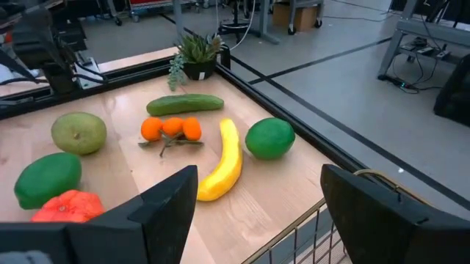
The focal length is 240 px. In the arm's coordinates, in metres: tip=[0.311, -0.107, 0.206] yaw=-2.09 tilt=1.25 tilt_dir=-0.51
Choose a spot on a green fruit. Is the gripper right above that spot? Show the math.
Green fruit: pixel (269, 138)
Spot straight below the gripper: below the image
Error right in the image ≈ 0.038 m
Error up in the image ≈ 0.213 m
Image right, in the arm's axes = (cos(yaw), sin(yaw)) = (cos(-2.09), sin(-2.09)) = (-0.496, -0.868)
Image up, in the arm's axes = (-sin(yaw), cos(yaw)) = (0.868, -0.496)
Move = error right × image right + error up × image up = 0.038 × (-0.496, -0.868) + 0.213 × (0.868, -0.496) = (0.166, -0.139) m
Goal = tip + move = (0.311, -0.107) + (0.166, -0.139) = (0.477, -0.246) m
Length of the move = √(0.166² + (-0.139)²) = 0.217 m
Lined up (within 0.02 m)? 0.217 ≥ 0.02, so no
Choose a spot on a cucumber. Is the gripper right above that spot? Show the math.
Cucumber: pixel (170, 105)
Spot straight below the gripper: below the image
Error right in the image ≈ -0.153 m
Error up in the image ≈ 0.349 m
Image right, in the arm's axes = (cos(yaw), sin(yaw)) = (cos(-2.09), sin(-2.09)) = (-0.496, -0.868)
Image up, in the arm's axes = (-sin(yaw), cos(yaw)) = (0.868, -0.496)
Move = error right × image right + error up × image up = -0.153 × (-0.496, -0.868) + 0.349 × (0.868, -0.496) = (0.379, -0.040) m
Goal = tip + move = (0.311, -0.107) + (0.379, -0.040) = (0.690, -0.147) m
Length of the move = √(0.379² + (-0.040)²) = 0.381 m
Lined up (within 0.02 m)? 0.381 ≥ 0.02, so no
